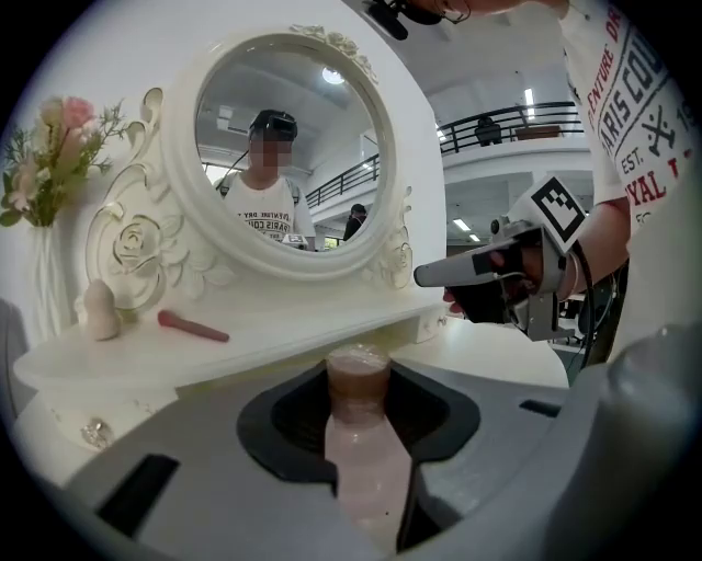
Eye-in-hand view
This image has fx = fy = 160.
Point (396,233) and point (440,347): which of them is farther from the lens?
It's point (396,233).
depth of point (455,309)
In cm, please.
Close to 19.4 cm.
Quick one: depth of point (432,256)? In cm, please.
Roughly 65.4 cm.
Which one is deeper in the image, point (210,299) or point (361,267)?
point (361,267)
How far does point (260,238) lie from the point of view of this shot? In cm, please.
Maybe 21.0 cm.
